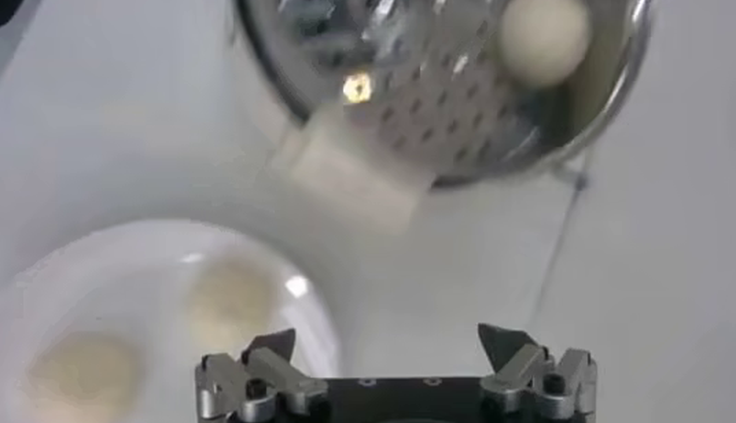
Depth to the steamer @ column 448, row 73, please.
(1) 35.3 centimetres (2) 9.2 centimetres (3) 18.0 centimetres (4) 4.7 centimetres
1
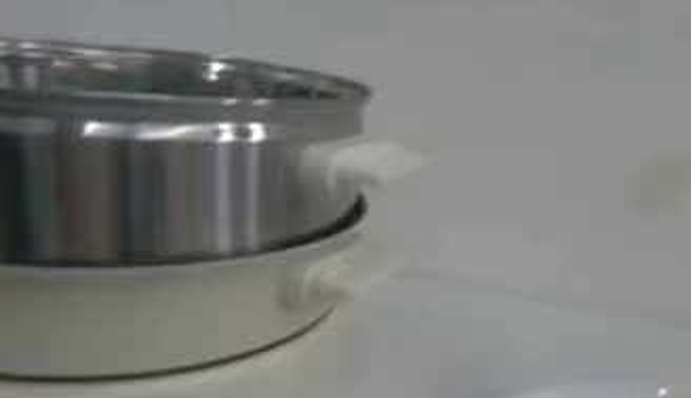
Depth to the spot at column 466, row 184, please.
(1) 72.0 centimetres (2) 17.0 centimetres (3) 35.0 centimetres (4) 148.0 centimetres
1
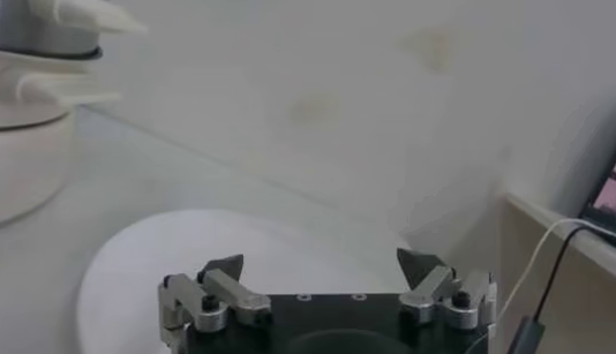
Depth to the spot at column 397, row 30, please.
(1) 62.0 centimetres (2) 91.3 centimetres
1
